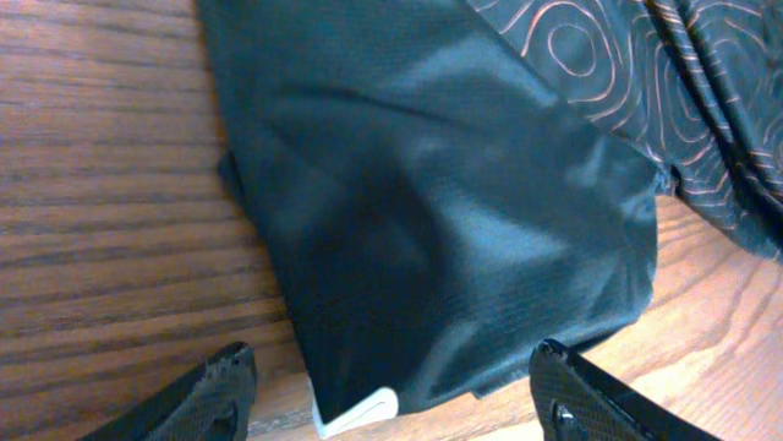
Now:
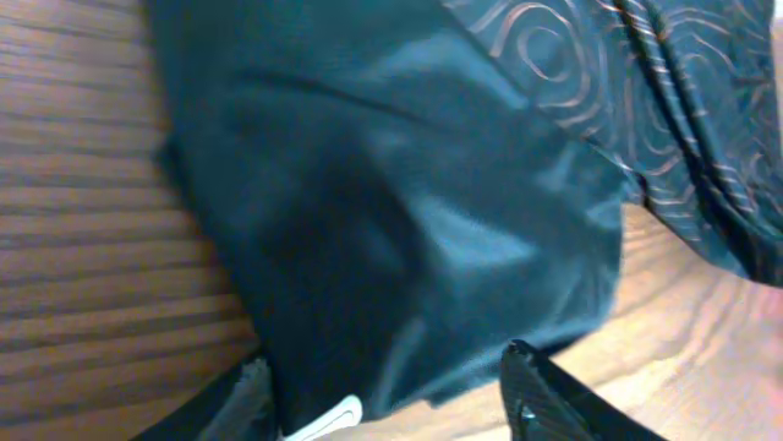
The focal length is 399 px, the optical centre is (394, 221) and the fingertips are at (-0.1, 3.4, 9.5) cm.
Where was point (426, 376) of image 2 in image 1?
[472, 369]
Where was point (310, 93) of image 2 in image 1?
[349, 102]
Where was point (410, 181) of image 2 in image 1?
[441, 183]
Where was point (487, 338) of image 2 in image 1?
[525, 334]
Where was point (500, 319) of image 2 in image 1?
[536, 315]
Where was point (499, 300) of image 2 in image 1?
[533, 297]
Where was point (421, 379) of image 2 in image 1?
[467, 371]
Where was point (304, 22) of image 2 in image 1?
[344, 34]
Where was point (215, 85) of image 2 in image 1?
[264, 98]
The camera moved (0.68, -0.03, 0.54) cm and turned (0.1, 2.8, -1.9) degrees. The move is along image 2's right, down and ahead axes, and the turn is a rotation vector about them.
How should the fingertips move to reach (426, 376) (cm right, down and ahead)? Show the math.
Match in image 1: (472, 369)
Lens distortion: small
Without the rotation = (472, 369) rotated by (-0.1, -2.8, 1.9) degrees = (447, 371)
Parallax in x = 447 - 426 = 21 px
Pixels from centre = 447 - 394 = 53 px
Depth = (focal length * move right - pixels from centre * move ahead) / parallax = (399 * 0.68 - 53 * 0.54) / 21 = (271.32 - 28.62) / 21 = 242.7 / 21 = 11.6 cm
Right of the camera = (x - centre x) * depth / focal length = (426 - 394) * 11.6 / 399 = 0.9 cm
Down from the camera = (y - centre y) * depth / focal length = (376 - 221) * 11.6 / 399 = 4.5 cm
From the fingertips = (right, down, depth) - fingertips = (0.9, 4.5, 11.6) - (-0.1, 3.4, 9.5) = (1.0, 1.1, 2.1) cm
Between the fingers? no
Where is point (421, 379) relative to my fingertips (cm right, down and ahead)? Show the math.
Match in image 1: (467, 371)
Lens distortion: small
Without the rotation = (467, 371) rotated by (-0.1, -2.8, 1.9) degrees = (442, 373)
Parallax in x = 442 - 421 = 21 px
Pixels from centre = 442 - 394 = 48 px
Depth = (focal length * move right - pixels from centre * move ahead) / parallax = (399 * 0.68 - 48 * 0.54) / 21 = (271.32 - 25.92) / 21 = 245.4 / 21 = 11.7 cm
Right of the camera = (x - centre x) * depth / focal length = (421 - 394) * 11.7 / 399 = 0.8 cm
Down from the camera = (y - centre y) * depth / focal length = (379 - 221) * 11.7 / 399 = 4.6 cm
From the fingertips = (right, down, depth) - fingertips = (0.8, 4.6, 11.7) - (-0.1, 3.4, 9.5) = (0.9, 1.2, 2.2) cm
Between the fingers? no
